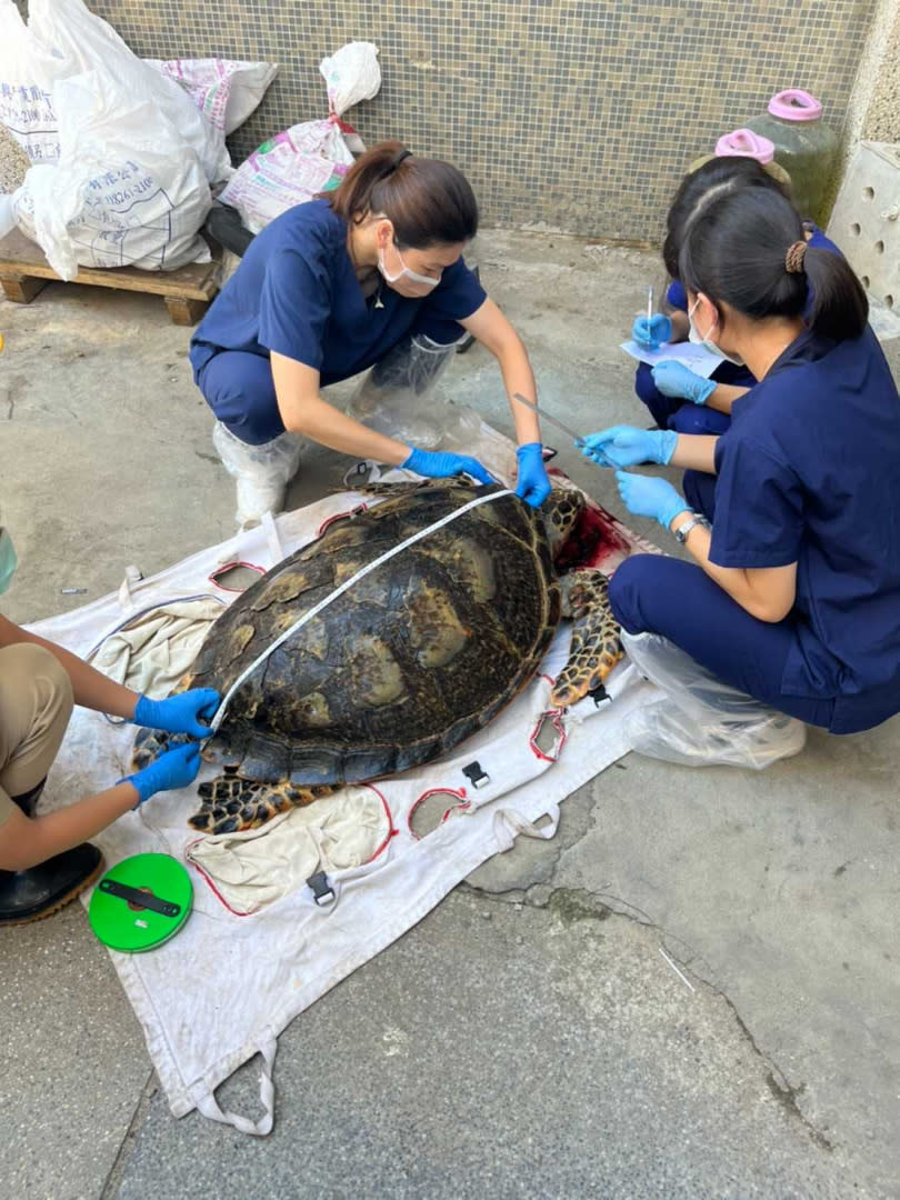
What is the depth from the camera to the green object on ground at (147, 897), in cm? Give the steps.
Edge pixels: (88, 903), (193, 903)
True size across the view: about 22.5 cm
Size in the image = 193 - 88 = 105 px
Focal length: about 810 px
Distance = focal length * true size / size in the image = 810 * 22.5 / 105 = 173.6 cm
